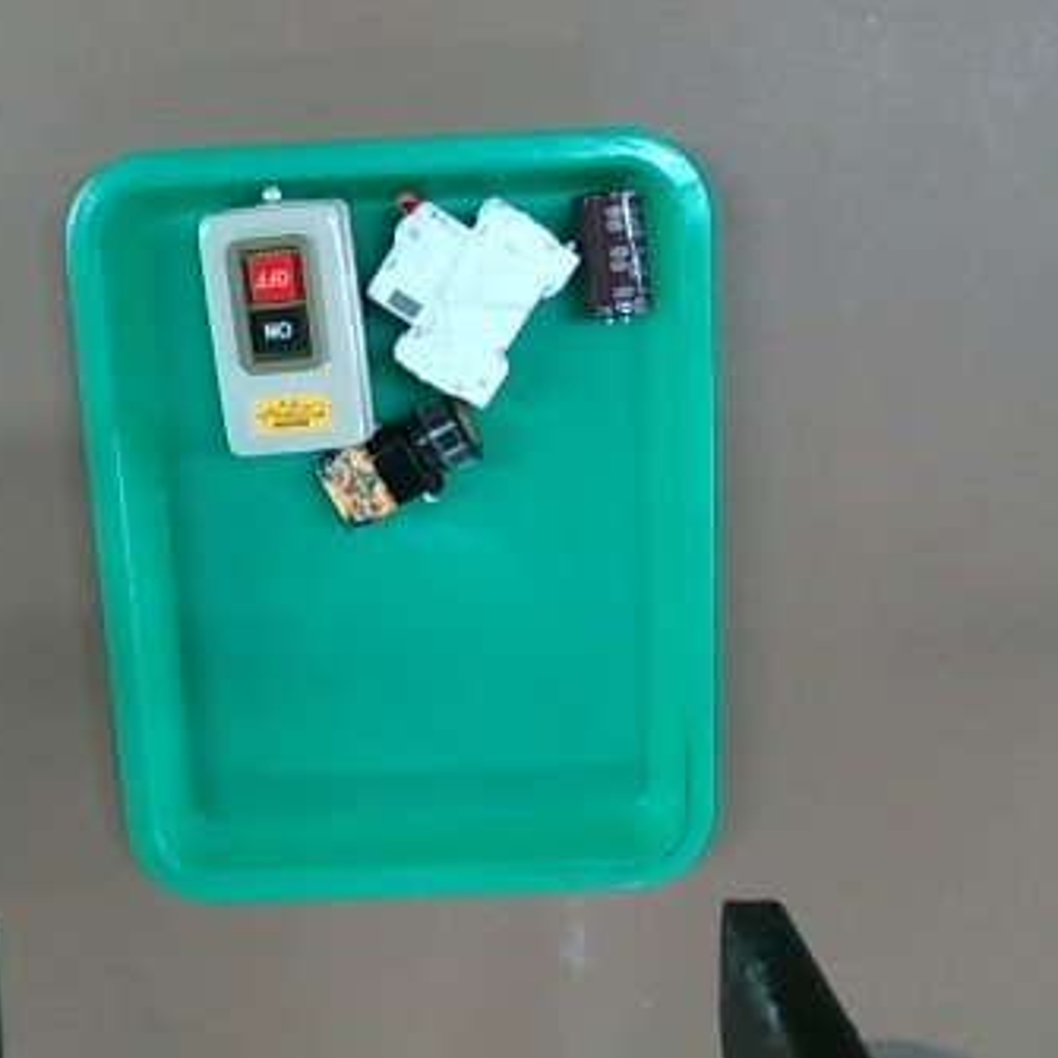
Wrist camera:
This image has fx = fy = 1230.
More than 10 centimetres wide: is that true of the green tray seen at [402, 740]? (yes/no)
Yes
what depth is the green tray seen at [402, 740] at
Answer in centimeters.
56.8 centimetres
